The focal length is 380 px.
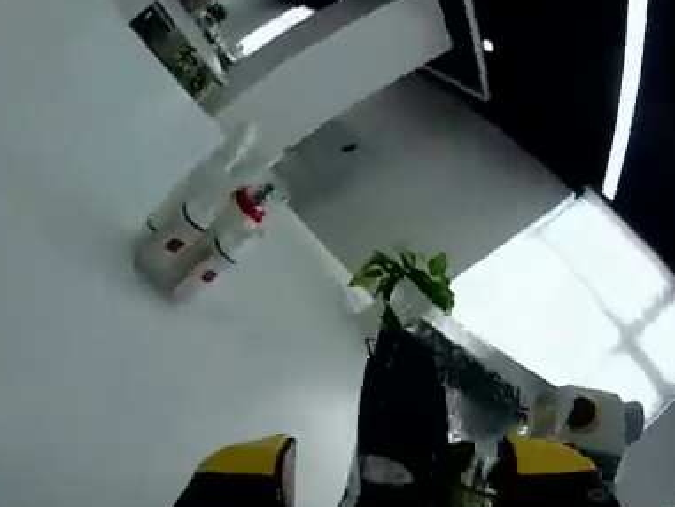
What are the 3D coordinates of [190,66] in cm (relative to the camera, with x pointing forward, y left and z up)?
(372.3, 176.7, 213.9)

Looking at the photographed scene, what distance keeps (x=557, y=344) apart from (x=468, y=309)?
0.692m

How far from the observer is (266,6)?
5096 mm

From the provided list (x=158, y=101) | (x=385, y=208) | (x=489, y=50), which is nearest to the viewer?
(x=158, y=101)

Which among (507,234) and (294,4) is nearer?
(507,234)

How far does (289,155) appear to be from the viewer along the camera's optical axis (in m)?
3.796

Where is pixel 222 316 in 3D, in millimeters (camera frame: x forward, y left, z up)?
(442, 143, -75)

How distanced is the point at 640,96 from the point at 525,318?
1.657 meters

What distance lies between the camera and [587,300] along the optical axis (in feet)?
7.174

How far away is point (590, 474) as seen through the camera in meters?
0.064

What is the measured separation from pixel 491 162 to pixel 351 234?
4.430 feet

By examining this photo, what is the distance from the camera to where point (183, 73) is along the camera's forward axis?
370.4cm

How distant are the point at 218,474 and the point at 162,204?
1.058 ft

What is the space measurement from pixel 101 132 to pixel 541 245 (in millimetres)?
2800

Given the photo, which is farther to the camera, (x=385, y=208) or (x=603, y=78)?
(x=385, y=208)

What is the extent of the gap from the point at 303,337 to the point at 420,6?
9.250ft

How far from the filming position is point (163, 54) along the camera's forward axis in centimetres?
352.8

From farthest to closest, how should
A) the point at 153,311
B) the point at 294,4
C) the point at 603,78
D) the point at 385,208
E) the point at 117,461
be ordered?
the point at 294,4, the point at 385,208, the point at 603,78, the point at 153,311, the point at 117,461

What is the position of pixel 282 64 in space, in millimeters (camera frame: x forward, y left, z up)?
(2493, 441, 1377)

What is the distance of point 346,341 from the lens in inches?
36.21

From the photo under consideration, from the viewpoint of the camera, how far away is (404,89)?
12.100ft

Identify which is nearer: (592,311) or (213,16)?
(592,311)

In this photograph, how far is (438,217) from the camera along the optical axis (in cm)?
289.9
